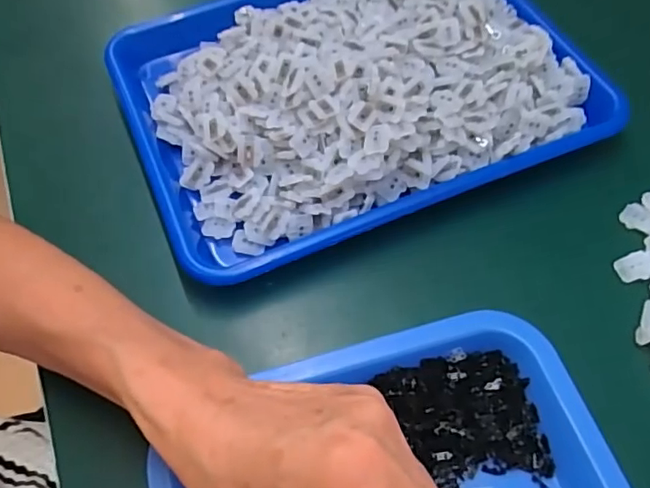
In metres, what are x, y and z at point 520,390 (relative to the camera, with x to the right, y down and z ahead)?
(0.109, 0.082, 0.324)

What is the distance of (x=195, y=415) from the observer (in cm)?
23.1

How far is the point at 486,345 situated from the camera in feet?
1.085

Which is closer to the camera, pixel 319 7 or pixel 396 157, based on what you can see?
pixel 396 157

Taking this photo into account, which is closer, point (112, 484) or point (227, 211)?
point (112, 484)

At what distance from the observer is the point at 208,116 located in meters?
0.397

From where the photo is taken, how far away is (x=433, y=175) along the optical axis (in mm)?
382

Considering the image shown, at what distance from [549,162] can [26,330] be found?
0.329m

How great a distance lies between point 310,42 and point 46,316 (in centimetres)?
25.9

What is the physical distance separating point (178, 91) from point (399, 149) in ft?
0.608

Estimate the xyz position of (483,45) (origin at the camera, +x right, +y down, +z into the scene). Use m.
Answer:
(0.116, -0.146, 0.421)

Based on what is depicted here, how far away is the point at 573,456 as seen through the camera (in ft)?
1.013

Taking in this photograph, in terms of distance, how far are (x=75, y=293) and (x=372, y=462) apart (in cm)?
16.6

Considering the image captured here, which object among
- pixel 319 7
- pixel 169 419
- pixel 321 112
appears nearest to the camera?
pixel 169 419

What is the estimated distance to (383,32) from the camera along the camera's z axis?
0.406m

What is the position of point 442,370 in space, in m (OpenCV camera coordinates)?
(0.067, 0.072, 0.328)

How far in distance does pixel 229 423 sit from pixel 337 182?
0.183m

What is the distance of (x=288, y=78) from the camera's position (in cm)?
38.4

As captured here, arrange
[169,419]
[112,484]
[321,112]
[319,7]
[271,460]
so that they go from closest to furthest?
[271,460] → [169,419] → [112,484] → [321,112] → [319,7]

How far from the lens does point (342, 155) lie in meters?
0.369

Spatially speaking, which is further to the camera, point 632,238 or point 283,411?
point 632,238

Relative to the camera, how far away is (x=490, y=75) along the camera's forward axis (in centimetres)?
40.9

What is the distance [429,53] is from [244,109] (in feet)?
0.458
